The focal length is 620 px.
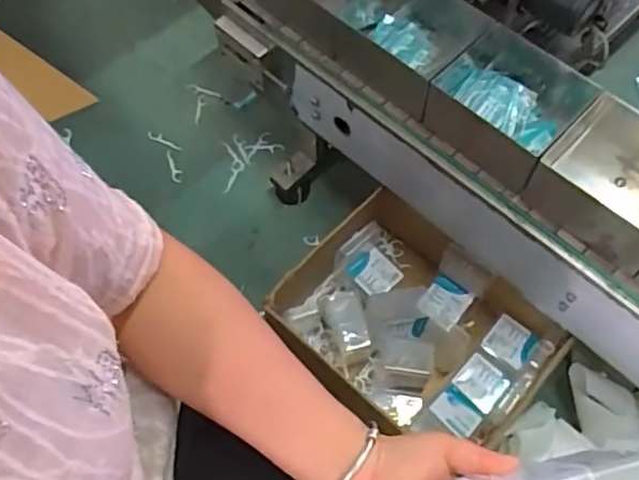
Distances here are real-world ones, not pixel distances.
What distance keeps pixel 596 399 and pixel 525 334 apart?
126mm

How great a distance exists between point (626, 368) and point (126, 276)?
0.659 m

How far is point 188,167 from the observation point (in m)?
1.157

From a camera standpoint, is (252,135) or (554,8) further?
(252,135)

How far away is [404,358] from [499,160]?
0.334 metres

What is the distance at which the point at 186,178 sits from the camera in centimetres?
114.0

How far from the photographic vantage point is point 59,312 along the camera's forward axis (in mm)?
266

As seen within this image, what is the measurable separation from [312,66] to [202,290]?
1.691 ft

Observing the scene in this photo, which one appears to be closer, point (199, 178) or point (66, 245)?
point (66, 245)

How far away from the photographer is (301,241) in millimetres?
1034

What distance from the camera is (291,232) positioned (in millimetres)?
1048

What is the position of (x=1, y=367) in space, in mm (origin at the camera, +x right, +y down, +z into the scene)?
(-124, 50, 249)

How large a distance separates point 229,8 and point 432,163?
38.8 centimetres

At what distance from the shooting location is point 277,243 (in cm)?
103.4

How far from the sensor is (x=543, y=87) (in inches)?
31.17

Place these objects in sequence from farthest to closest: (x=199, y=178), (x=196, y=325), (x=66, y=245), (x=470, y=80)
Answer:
(x=199, y=178), (x=470, y=80), (x=196, y=325), (x=66, y=245)

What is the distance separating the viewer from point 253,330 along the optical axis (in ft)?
1.362

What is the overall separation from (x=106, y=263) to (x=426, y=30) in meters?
0.645

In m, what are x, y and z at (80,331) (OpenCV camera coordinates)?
(-0.105, 0.040, 0.277)

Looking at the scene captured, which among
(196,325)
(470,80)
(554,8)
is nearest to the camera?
(196,325)

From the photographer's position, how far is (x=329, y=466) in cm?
41.2

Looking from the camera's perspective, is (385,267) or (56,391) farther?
(385,267)

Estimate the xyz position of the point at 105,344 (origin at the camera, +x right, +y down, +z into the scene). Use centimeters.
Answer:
(-9.8, 4.8, 29.0)
